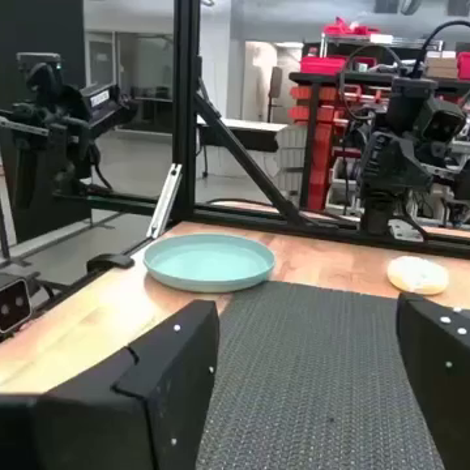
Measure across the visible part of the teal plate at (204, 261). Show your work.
Real size ≈ 17.8 cm
Edge pixels: (145, 263), (274, 263)
Apparent size = 274 - 145 = 129 px
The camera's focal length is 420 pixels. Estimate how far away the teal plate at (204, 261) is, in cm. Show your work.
Distance from the camera = focal length × real size / apparent size = 420 × 17.8 / 129 = 58.0 cm
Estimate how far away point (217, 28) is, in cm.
489.3
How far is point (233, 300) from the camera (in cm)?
51.5
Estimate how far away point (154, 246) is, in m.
0.605
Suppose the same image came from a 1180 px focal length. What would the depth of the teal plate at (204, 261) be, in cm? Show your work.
Distance from the camera = focal length × real size / apparent size = 1180 × 17.8 / 129 = 162.8 cm
